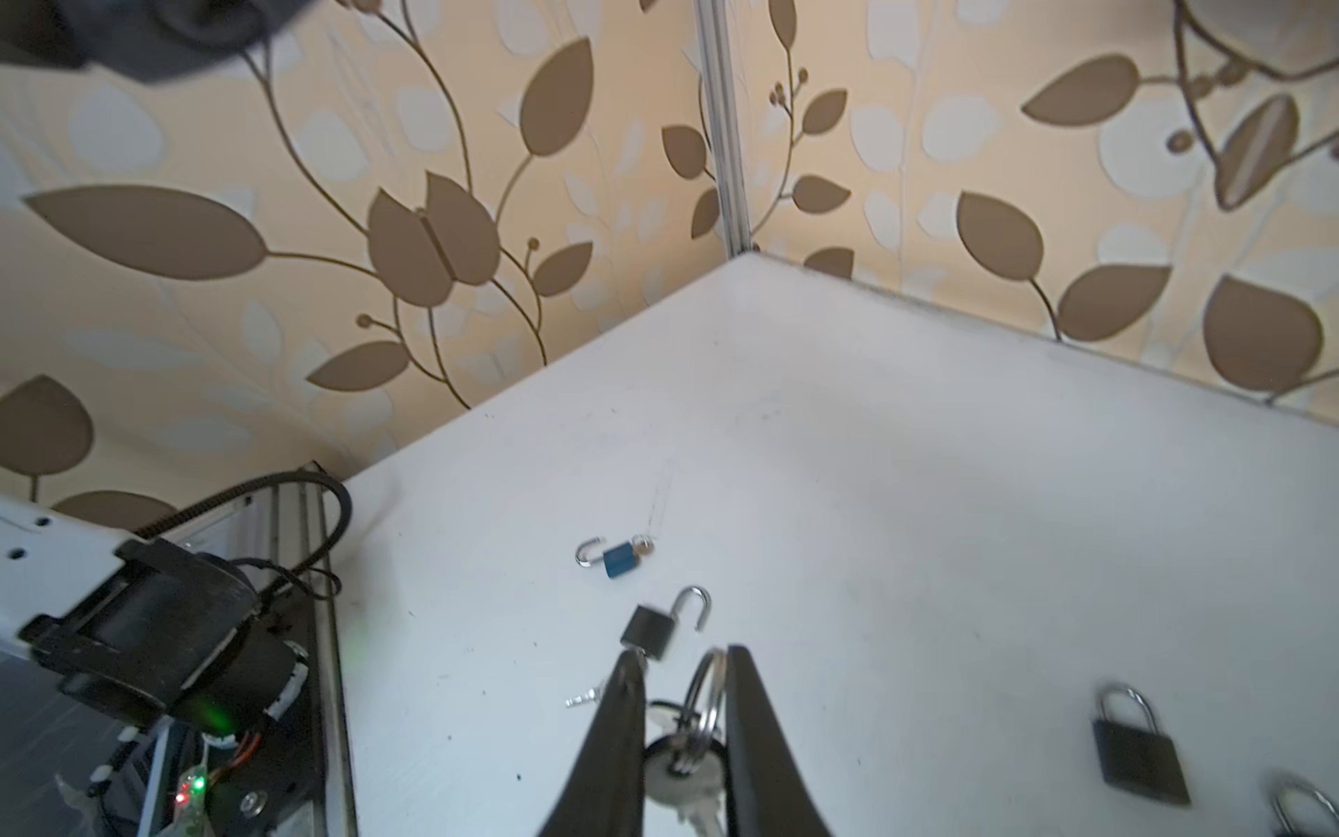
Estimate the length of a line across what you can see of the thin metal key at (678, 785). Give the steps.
Real size ≈ 1.1 cm
Edge pixels: (645, 785), (724, 785)
Apparent size = 724 - 645 = 79 px
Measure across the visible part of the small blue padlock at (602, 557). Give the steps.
Real size ≈ 6.2 cm
Edge pixels: (576, 559), (644, 555)
Apparent size = sqrt((644 - 576)^2 + (559 - 555)^2) = 68 px
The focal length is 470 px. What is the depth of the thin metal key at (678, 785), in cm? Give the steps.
Depth = focal length * real size / apparent size = 470 * 1.1 / 79 = 6.5 cm
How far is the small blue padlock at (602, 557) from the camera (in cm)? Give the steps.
Depth = focal length * real size / apparent size = 470 * 6.2 / 68 = 42.9 cm
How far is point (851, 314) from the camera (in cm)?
62.1
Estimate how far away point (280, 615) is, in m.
0.421
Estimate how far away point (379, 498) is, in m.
0.532
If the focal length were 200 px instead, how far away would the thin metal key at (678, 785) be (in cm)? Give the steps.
Depth = focal length * real size / apparent size = 200 * 1.1 / 79 = 2.8 cm
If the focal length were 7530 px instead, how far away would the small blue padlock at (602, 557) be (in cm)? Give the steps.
Depth = focal length * real size / apparent size = 7530 * 6.2 / 68 = 686.6 cm
